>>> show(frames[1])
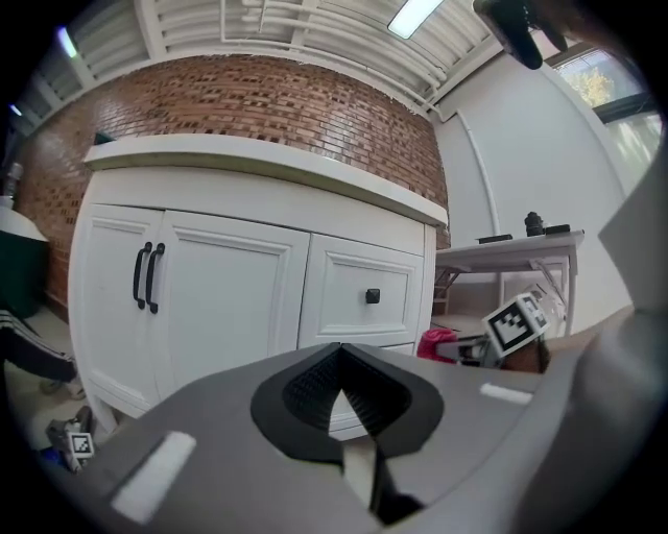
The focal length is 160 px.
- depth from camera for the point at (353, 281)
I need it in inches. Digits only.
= 12.4
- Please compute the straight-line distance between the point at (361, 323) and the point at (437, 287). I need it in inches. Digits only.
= 32.2
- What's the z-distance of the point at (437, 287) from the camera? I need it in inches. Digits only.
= 35.0
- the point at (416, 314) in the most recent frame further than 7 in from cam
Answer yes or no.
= yes
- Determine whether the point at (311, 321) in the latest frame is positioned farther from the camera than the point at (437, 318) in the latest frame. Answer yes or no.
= no
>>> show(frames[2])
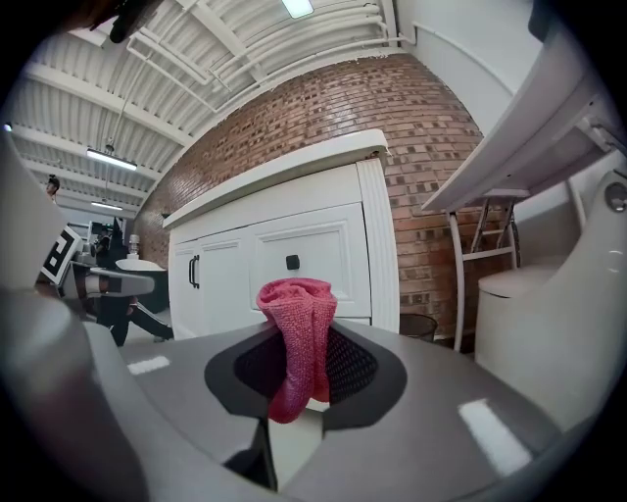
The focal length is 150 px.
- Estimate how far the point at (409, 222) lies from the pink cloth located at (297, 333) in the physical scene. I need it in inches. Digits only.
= 30.1
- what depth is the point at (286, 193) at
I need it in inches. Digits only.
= 13.6
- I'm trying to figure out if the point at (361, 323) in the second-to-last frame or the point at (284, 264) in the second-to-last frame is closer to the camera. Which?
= point at (284, 264) in the second-to-last frame
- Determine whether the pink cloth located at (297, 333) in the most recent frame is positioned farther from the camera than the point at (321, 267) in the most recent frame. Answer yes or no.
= no
